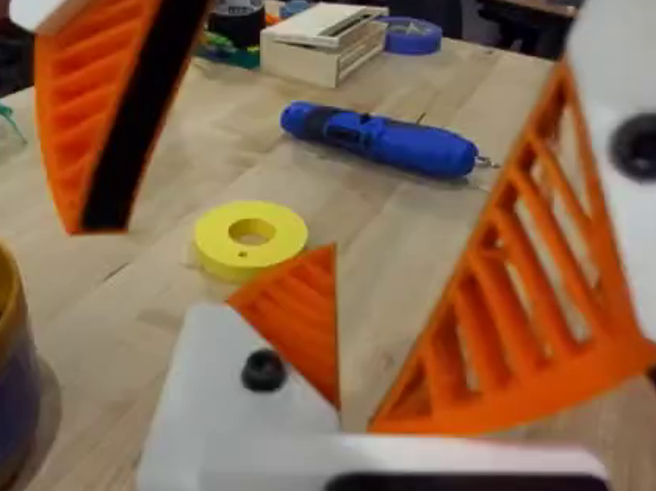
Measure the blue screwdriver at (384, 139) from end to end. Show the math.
True size ≈ 21.1 cm
Endpoints: (282, 114), (481, 163)
Size in the image = √((481 − 282)² + (163 − 114)²) = 205 px
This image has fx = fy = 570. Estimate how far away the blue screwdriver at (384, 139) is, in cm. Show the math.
Distance = focal length × true size ÷ size in the image = 570 × 21.1 ÷ 205 = 58.7 cm
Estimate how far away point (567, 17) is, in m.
1.727
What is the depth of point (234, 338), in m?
0.122
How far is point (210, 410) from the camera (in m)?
0.112
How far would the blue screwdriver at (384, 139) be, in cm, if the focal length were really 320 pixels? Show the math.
Distance = focal length × true size ÷ size in the image = 320 × 21.1 ÷ 205 = 32.9 cm
